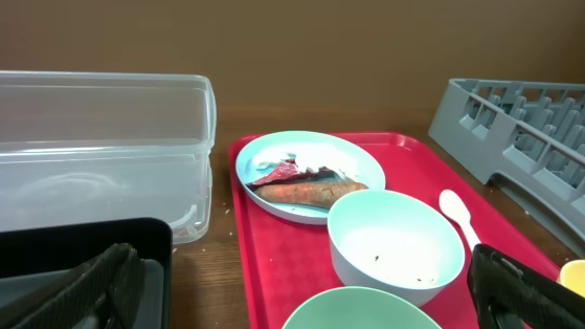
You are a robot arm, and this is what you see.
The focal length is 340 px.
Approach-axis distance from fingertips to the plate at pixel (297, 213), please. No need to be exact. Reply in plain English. The remaining forward travel before the fingers are even with the plate at pixel (297, 213) is 9 inches.
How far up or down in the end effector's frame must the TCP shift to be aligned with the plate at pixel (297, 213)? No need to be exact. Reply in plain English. In the gripper's frame, the vertical correction needed to align with the plate at pixel (297, 213) is 6 inches down.
